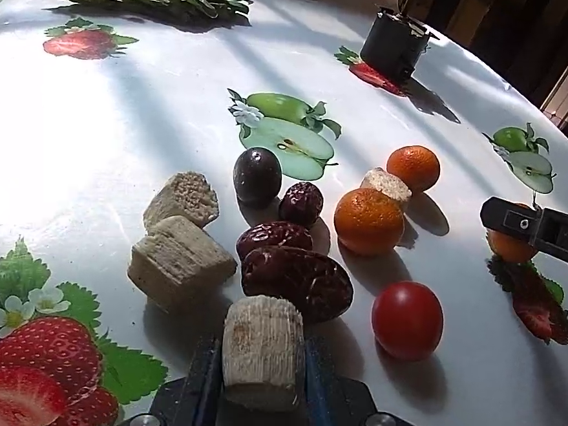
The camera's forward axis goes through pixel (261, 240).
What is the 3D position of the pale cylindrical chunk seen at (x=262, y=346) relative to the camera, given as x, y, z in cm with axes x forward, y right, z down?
(10.8, 0.0, 2.8)
